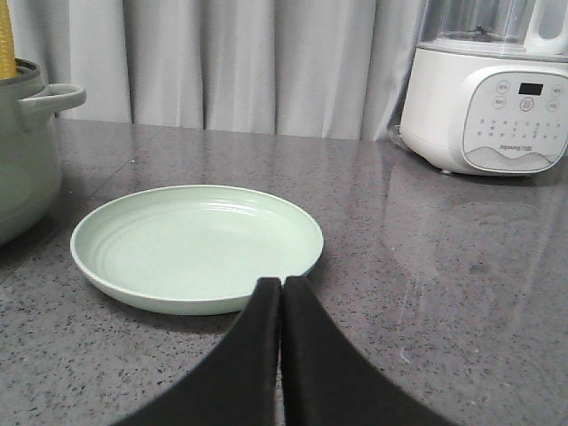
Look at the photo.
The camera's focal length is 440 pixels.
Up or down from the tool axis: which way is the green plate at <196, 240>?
Move down.
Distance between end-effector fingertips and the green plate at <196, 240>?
Around 27.8 centimeters, I'd say.
